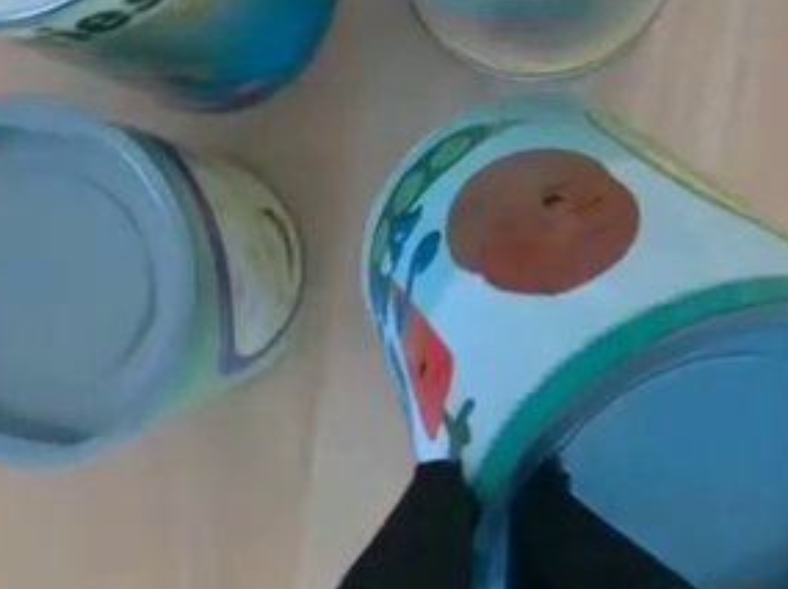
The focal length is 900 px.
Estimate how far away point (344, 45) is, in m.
0.226
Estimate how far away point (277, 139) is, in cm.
23.1
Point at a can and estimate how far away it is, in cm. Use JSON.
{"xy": [78, 261], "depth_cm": 15.3}
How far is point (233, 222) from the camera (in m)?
0.174
